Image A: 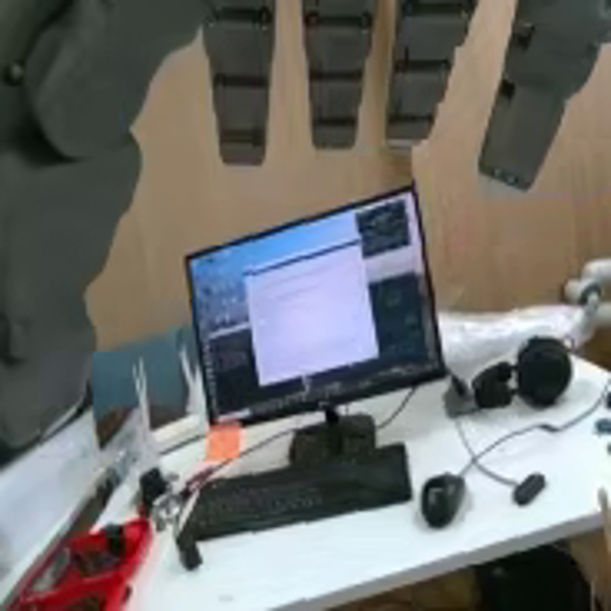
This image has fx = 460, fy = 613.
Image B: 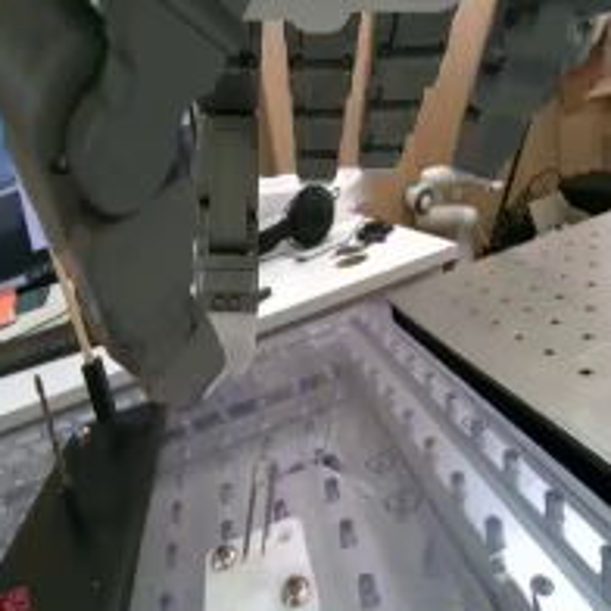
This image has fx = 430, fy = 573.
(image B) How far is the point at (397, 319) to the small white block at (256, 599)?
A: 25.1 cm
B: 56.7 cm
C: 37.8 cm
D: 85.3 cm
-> A
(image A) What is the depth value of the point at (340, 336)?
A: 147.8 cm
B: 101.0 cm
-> B
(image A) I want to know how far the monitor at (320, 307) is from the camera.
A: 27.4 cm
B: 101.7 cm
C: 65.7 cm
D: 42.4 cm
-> B
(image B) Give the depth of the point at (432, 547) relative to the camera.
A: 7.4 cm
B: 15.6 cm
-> B
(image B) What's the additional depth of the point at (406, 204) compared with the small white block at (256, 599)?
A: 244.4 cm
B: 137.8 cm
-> A
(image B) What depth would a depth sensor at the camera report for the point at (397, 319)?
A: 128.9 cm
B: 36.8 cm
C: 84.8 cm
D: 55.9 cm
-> B
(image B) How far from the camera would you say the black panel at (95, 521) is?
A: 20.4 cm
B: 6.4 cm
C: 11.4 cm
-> A
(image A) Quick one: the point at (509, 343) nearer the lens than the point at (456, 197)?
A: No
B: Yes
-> B
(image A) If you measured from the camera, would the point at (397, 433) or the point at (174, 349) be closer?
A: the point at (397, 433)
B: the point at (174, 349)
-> A
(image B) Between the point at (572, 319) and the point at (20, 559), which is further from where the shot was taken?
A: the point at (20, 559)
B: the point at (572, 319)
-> B
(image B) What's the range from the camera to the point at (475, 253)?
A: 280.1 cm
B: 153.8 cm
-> A
